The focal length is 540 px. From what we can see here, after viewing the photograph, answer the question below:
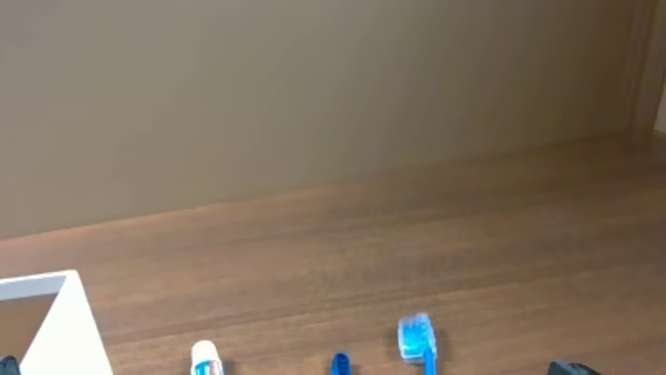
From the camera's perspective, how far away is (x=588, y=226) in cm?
51.0

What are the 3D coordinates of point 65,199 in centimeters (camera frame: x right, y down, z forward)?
(-29.8, 1.4, 58.0)

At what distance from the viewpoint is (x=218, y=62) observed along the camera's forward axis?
1.832 ft

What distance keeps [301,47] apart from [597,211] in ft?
1.11

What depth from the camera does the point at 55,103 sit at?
21.07 inches

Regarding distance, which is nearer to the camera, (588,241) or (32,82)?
(588,241)

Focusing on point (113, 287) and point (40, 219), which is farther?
point (40, 219)

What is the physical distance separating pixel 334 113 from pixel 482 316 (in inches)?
11.61

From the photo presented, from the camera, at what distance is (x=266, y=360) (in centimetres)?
37.7

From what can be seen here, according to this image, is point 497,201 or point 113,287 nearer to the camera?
point 113,287

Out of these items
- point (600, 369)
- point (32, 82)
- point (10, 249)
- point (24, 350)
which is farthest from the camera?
point (10, 249)

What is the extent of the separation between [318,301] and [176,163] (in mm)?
254

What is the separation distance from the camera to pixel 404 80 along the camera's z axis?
617 mm

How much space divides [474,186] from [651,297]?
0.23 meters

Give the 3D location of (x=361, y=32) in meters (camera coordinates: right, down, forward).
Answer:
(0.029, -0.167, 0.582)

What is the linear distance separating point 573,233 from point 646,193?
117mm

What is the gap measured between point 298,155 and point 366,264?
19.3cm

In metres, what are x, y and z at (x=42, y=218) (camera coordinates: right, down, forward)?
(-0.327, 0.035, 0.583)

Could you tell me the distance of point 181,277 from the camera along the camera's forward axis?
48.5cm

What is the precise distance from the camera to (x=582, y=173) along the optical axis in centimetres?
61.6

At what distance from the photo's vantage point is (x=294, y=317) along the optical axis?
0.42m

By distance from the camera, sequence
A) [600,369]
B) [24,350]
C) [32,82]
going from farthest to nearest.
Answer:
[32,82]
[600,369]
[24,350]

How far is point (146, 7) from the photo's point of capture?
51.8 cm
